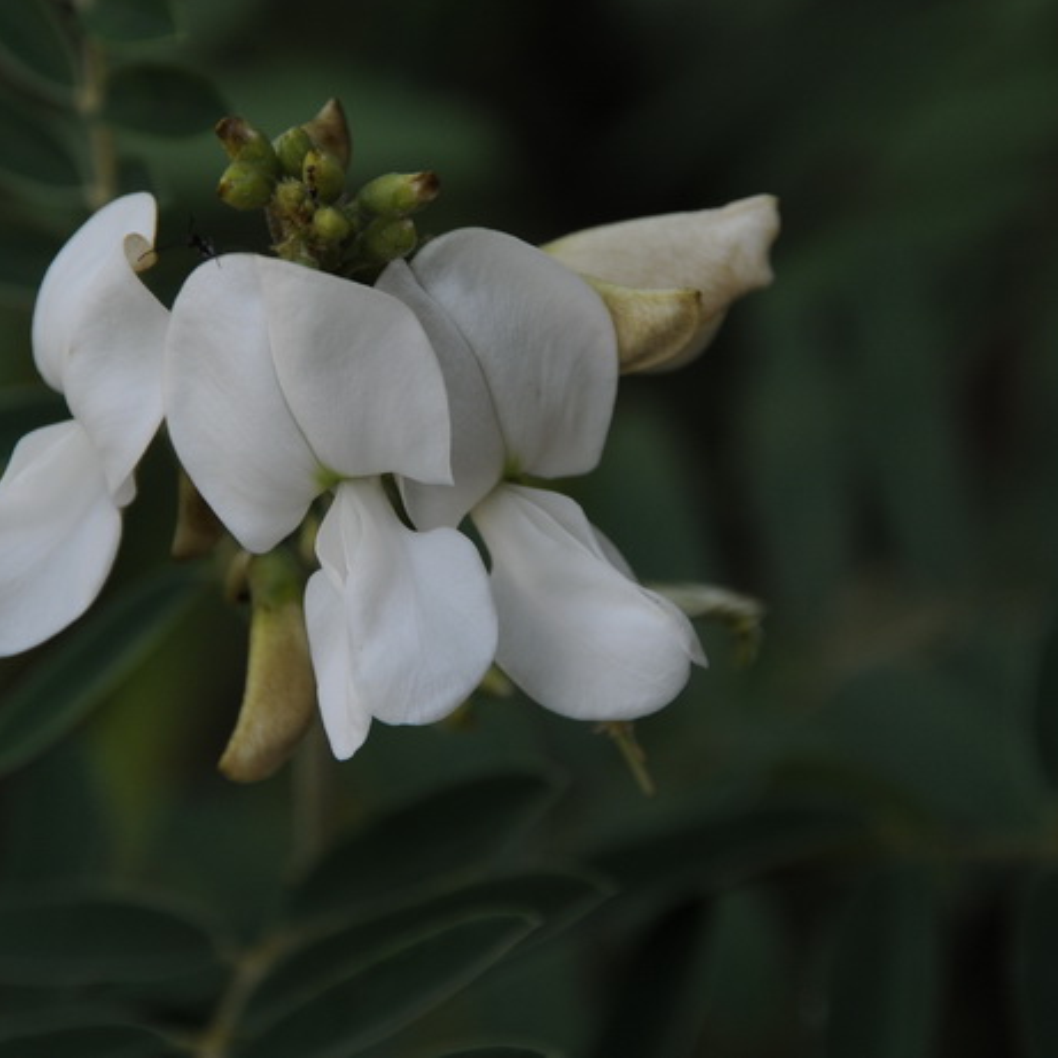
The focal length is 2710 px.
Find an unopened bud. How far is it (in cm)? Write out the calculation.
Position in the image: (274, 675)
Endpoints: (262, 779), (285, 554)
Size in the image = sqrt((285 - 262)**2 + (779 - 554)**2) = 226 px
Actual size ~ 1.1 cm
Distance from the camera = focal length * actual size / size in the image = 2710 * 1.1 / 226 = 13.2 cm
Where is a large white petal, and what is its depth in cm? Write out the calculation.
Position in the image: (235, 405)
Endpoints: (205, 262), (267, 549)
Size in the image = sqrt((267 - 205)**2 + (549 - 262)**2) = 294 px
Actual size ~ 1.4 cm
Distance from the camera = focal length * actual size / size in the image = 2710 * 1.4 / 294 = 12.9 cm
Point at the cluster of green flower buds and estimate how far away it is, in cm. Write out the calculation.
Position in the image: (322, 196)
Endpoints: (216, 136), (414, 244)
Size in the image = sqrt((414 - 216)**2 + (244 - 136)**2) = 226 px
Actual size ~ 1.1 cm
Distance from the camera = focal length * actual size / size in the image = 2710 * 1.1 / 226 = 13.2 cm
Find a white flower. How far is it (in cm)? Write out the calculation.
Position in the image: (340, 434)
Endpoints: (235, 255), (437, 719)
Size in the image = sqrt((437 - 235)**2 + (719 - 255)**2) = 506 px
Actual size ~ 2.4 cm
Distance from the camera = focal length * actual size / size in the image = 2710 * 2.4 / 506 = 12.9 cm
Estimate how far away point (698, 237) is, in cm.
13.8
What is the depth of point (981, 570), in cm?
22.0
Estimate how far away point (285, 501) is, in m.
0.133
